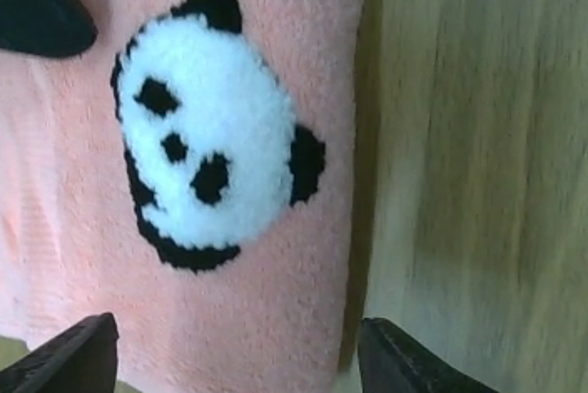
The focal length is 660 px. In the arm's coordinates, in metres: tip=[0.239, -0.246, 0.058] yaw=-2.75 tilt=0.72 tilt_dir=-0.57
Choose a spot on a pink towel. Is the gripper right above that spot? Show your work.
Pink towel: pixel (154, 179)
Spot straight below the gripper: (264, 305)
Error right in the picture ≈ -0.024 m
Error up in the picture ≈ 0.031 m
Picture right, in the arm's axes = (cos(yaw), sin(yaw)) = (cos(-2.75), sin(-2.75)) = (-0.924, -0.382)
Picture up, in the arm's axes = (-sin(yaw), cos(yaw)) = (0.382, -0.924)
Move = error right · picture right + error up · picture up = -0.024 · (-0.924, -0.382) + 0.031 · (0.382, -0.924) = (0.034, -0.019) m
Goal = tip + move = (0.239, -0.246) + (0.034, -0.019) = (0.273, -0.265) m
Length of the move = √(0.034² + (-0.019)²) = 0.039 m
Lined up (within 0.02 m)? 0.039 ≥ 0.02, so no
